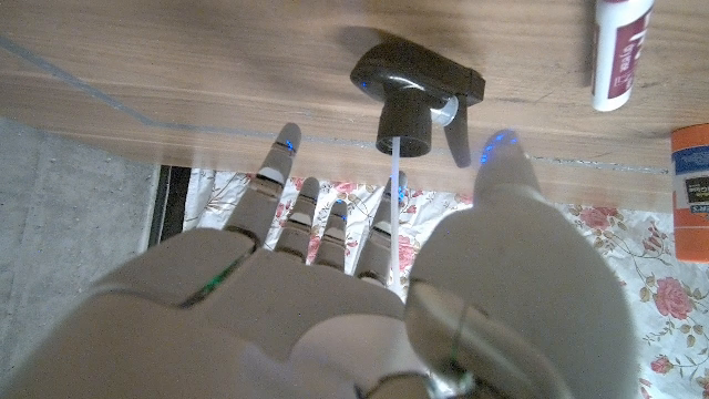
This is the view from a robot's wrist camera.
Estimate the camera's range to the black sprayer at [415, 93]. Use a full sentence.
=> The distance between the camera and the black sprayer at [415, 93] comes out to 13.4 cm.
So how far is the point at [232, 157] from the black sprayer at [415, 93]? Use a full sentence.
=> The straight-line distance between the point at [232, 157] and the black sprayer at [415, 93] is 38.7 cm.
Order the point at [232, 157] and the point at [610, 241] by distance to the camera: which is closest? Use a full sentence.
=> Between the point at [232, 157] and the point at [610, 241], the one that comes first in depth is the point at [232, 157].
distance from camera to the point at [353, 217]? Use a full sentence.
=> The distance between the camera and the point at [353, 217] comes out to 56.2 cm.
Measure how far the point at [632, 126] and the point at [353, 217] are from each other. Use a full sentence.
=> The distance separating the point at [632, 126] and the point at [353, 217] is roughly 43.5 cm.
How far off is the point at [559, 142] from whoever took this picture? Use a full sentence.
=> From where the picture was taken, the point at [559, 142] is about 25.6 cm away.
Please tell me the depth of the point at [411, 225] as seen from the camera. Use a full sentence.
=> The point at [411, 225] lies at roughly 56.3 cm from the camera.
